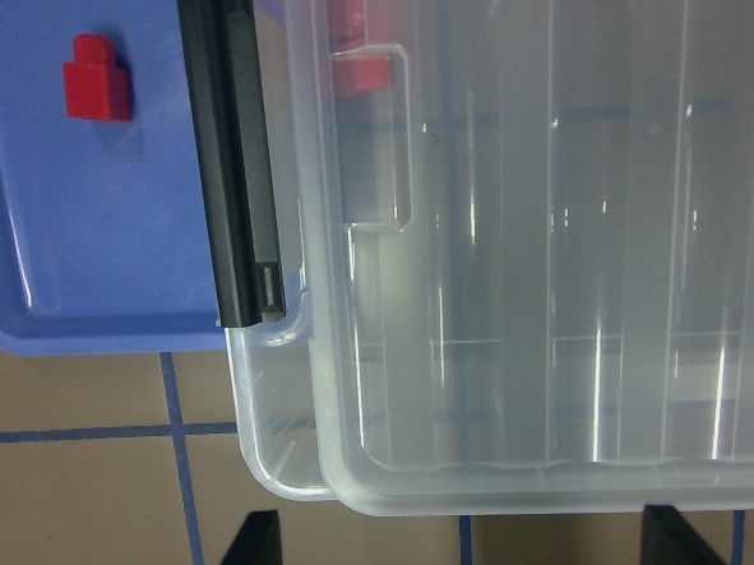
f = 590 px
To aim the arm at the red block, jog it 229 mm left and 182 mm up.
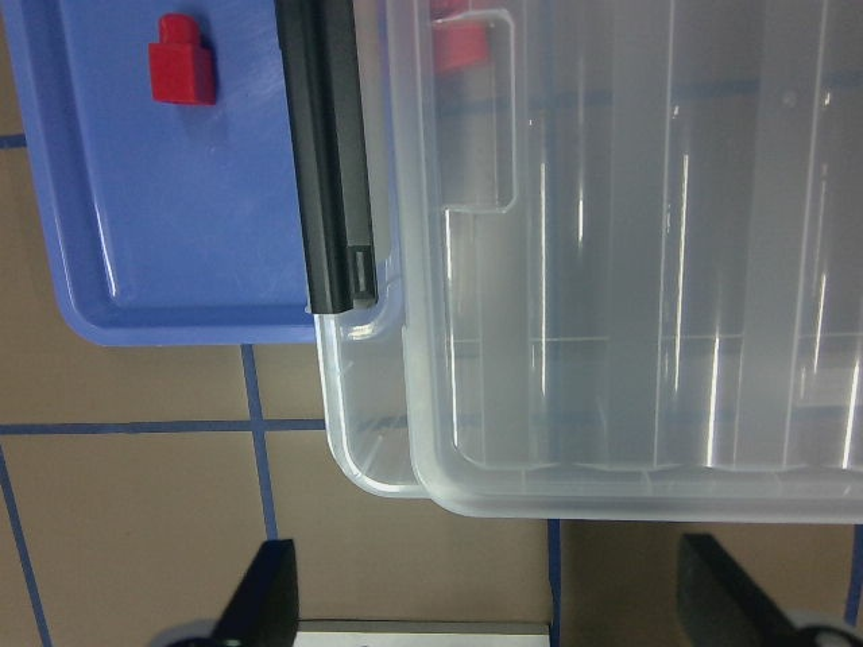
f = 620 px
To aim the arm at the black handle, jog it 57 mm left and 120 mm up.
